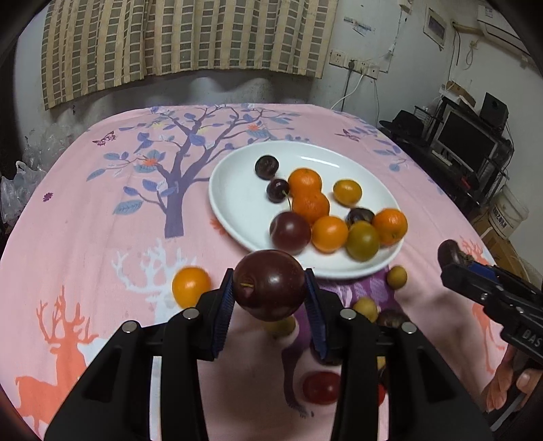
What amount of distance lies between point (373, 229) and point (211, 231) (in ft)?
0.571

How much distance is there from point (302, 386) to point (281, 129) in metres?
0.465

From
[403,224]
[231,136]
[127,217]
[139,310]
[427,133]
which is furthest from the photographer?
[427,133]

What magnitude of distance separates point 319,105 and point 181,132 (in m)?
0.901

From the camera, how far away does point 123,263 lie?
178mm

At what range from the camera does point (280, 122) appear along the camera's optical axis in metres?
0.473

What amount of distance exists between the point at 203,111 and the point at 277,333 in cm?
51.9

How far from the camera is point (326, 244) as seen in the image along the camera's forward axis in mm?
200

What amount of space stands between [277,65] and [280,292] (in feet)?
2.921

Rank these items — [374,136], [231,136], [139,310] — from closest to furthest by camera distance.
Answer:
1. [139,310]
2. [231,136]
3. [374,136]

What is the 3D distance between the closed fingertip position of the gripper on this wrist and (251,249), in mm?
47

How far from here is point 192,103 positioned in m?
0.840

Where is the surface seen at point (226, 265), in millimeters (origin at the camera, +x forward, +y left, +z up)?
(198, 41, -41)

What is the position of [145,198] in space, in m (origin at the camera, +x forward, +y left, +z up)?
(0.248, 0.168, 0.033)

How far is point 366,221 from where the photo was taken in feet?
0.755

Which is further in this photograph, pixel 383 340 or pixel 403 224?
pixel 403 224

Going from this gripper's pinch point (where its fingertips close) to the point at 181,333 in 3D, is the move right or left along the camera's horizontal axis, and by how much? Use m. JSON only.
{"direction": "left", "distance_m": 0.032}

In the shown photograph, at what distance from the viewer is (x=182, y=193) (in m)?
0.262

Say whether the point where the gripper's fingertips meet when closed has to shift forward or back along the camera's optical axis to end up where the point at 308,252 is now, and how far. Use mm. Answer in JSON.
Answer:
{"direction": "forward", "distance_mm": 85}

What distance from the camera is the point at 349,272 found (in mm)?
168

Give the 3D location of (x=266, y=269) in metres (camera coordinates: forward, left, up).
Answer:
(0.098, 0.001, -0.022)

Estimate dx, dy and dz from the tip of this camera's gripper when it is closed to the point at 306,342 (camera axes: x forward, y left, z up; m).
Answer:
(0.026, -0.033, -0.067)

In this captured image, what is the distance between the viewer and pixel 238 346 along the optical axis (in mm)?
148

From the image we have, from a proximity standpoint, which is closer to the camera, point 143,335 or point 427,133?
point 143,335

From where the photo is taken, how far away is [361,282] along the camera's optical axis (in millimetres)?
204

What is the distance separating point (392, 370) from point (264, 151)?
1.055 feet
